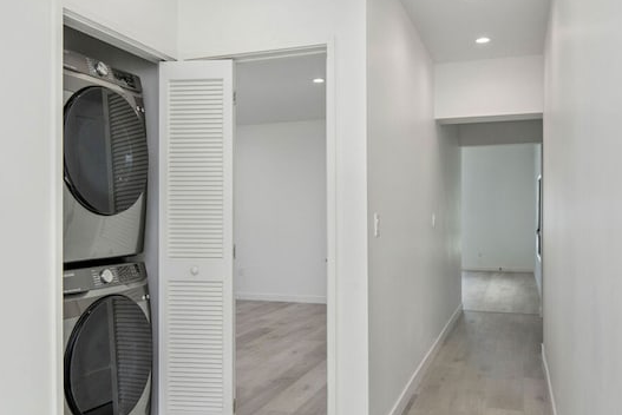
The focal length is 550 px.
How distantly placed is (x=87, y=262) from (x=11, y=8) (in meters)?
1.25

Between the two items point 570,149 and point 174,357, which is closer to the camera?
point 570,149

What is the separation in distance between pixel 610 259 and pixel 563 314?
4.71ft

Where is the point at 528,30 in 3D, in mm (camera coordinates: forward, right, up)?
(4188, 1652, 1351)

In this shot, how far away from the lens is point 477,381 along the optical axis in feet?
13.6

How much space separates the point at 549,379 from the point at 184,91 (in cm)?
310

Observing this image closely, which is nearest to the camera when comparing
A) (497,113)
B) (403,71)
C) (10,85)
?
(10,85)

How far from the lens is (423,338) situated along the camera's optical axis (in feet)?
14.4

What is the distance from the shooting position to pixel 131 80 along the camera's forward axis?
2950 mm

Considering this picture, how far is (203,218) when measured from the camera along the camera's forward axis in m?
3.01

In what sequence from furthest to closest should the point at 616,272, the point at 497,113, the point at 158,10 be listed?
the point at 497,113 > the point at 158,10 > the point at 616,272

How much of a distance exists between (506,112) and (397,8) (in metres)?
1.95

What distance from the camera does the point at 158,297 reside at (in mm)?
3046

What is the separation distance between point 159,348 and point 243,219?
532cm

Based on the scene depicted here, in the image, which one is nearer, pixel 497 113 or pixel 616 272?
pixel 616 272

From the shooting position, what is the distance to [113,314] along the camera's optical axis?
8.89 ft

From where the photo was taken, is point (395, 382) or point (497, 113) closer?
point (395, 382)

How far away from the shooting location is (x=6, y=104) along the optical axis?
2.00m

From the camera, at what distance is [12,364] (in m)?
2.00

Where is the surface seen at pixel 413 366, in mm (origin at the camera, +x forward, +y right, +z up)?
(3964, 748, -1158)

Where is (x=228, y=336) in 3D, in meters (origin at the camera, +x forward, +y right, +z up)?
(2.99, -0.46, -0.71)

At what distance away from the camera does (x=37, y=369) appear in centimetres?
211

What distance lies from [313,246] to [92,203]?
5461 mm
